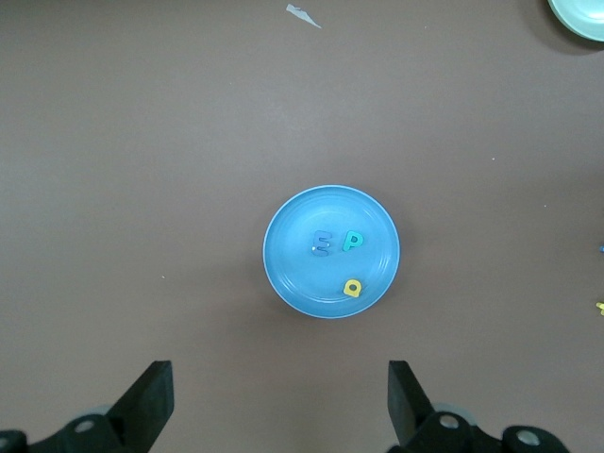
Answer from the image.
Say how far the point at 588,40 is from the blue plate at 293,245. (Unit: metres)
~0.510 metres
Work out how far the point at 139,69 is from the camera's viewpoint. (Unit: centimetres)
50.9 centimetres.
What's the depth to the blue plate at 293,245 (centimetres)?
I'd estimate 54.2 centimetres.
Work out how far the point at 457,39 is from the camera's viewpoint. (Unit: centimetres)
Estimated at 51.1 centimetres.
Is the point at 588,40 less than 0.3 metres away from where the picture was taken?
no
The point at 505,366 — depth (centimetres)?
Roughly 58.4 centimetres.
